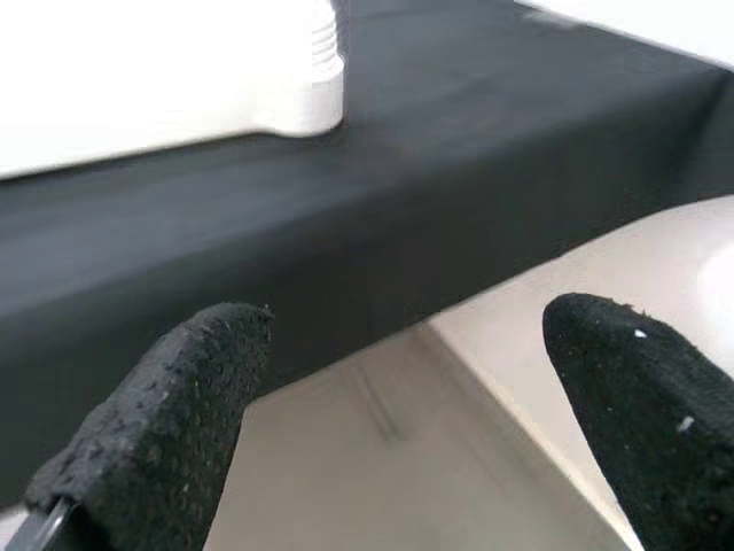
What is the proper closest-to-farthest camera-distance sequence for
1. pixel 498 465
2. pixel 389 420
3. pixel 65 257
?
1. pixel 65 257
2. pixel 498 465
3. pixel 389 420

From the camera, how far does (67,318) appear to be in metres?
0.20

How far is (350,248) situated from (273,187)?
0.06m

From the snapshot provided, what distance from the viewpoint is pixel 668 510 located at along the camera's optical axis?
6.4cm

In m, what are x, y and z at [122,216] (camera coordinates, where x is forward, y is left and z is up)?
(0.238, 0.131, 0.030)

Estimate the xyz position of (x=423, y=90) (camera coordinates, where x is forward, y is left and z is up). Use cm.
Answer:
(36.4, -3.8, 14.5)

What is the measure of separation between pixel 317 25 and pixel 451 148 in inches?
4.31

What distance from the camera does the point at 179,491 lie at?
0.06 metres

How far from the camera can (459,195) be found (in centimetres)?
28.8

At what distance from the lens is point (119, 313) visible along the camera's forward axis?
210 millimetres

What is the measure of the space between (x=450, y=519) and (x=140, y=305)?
2.683ft

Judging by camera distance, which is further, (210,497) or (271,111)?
(271,111)

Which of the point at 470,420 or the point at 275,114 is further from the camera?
the point at 470,420

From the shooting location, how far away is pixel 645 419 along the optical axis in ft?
0.22

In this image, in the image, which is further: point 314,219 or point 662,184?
point 662,184

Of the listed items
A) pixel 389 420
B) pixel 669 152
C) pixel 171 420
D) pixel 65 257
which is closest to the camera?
pixel 171 420

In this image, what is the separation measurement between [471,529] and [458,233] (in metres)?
0.73

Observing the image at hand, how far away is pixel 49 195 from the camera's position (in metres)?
0.25

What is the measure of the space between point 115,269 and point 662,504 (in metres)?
0.22

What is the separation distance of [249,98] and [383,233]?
0.12 meters

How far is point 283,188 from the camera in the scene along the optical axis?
0.26 m

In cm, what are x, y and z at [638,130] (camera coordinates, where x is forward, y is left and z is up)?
(35.5, -20.2, 11.1)

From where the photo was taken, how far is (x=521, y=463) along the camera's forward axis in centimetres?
79.6
